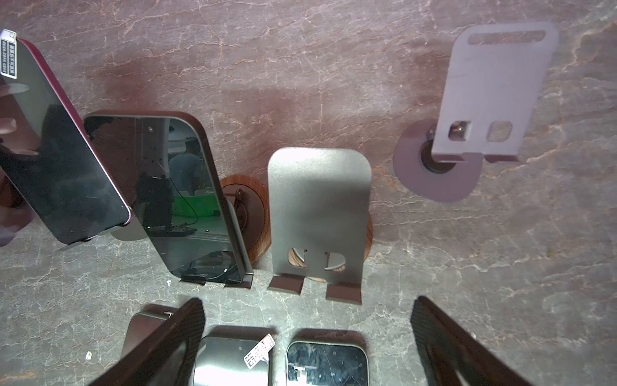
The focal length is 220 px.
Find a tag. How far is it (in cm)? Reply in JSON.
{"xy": [258, 354], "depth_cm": 19.3}
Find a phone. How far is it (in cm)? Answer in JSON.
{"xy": [50, 164], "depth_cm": 17.6}
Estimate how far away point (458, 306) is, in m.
0.191
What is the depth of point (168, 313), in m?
0.207
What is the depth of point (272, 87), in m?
0.275
